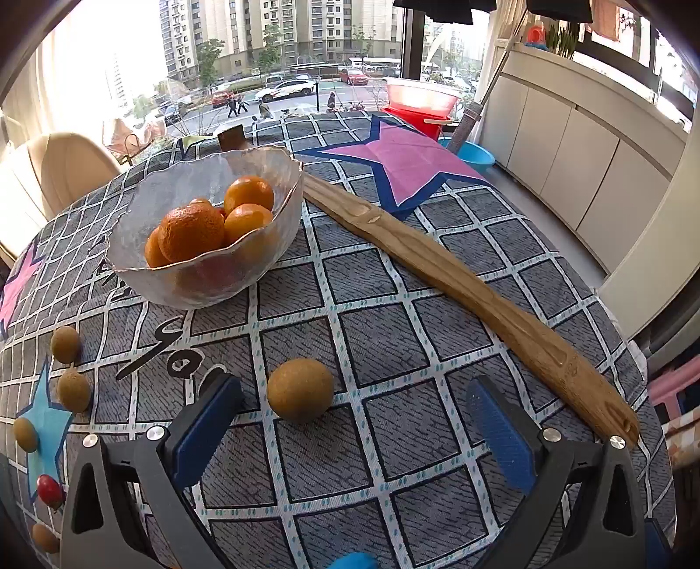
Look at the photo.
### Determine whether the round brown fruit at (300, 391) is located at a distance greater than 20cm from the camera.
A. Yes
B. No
B. No

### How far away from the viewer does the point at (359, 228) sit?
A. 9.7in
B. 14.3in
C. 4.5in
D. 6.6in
D. 6.6in

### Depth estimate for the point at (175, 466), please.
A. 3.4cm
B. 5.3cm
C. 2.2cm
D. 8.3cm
B. 5.3cm

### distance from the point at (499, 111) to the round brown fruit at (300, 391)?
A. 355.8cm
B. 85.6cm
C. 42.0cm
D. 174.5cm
D. 174.5cm

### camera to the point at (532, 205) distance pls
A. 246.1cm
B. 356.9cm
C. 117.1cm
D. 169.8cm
C. 117.1cm

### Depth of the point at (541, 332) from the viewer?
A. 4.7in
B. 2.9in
A. 4.7in

